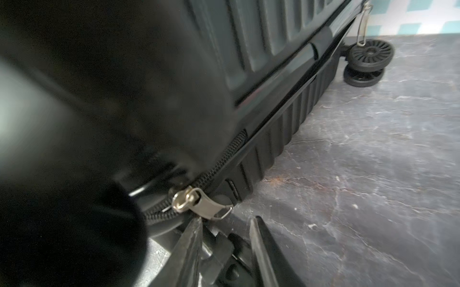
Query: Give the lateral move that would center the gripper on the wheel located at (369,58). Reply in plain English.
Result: I'd say 21.5 cm to the right.
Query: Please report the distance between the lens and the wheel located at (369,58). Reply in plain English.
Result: That's 24.4 cm.
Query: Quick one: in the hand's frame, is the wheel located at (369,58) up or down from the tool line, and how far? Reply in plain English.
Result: It's 8.3 cm up in the gripper's frame.
